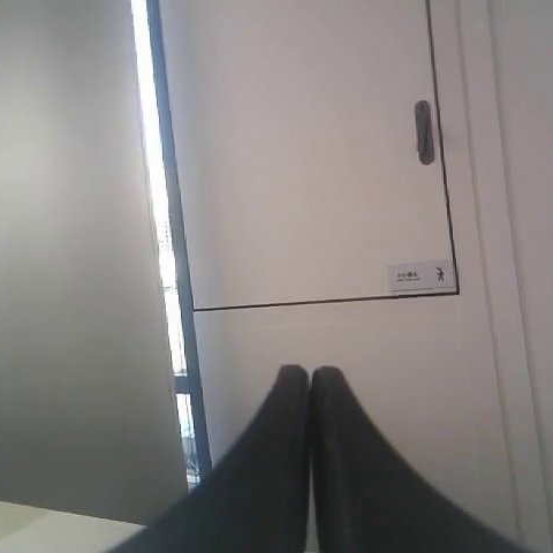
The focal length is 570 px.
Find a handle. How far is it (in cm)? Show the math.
Pixel: (422, 131)
Endpoints: (421, 100), (426, 163)
Size in pixels = sqrt((426 - 421)^2 + (163 - 100)^2) = 63 px
True size ≈ 10.6 cm
Depth = focal length * true size / size in pixels = 570 * 10.6 / 63 = 95.9 cm
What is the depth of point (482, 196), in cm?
93.5
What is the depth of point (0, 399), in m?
1.557
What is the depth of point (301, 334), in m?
1.120
